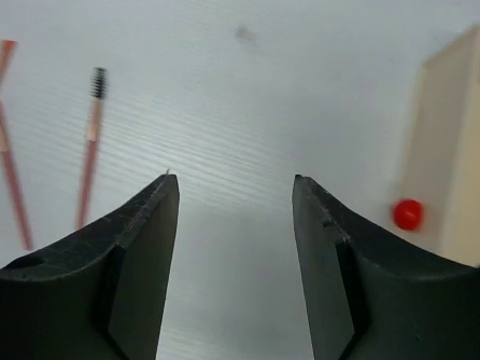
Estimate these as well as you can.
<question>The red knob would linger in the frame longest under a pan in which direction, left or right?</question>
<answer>Right.</answer>
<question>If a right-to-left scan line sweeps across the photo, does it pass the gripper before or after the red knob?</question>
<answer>After.</answer>
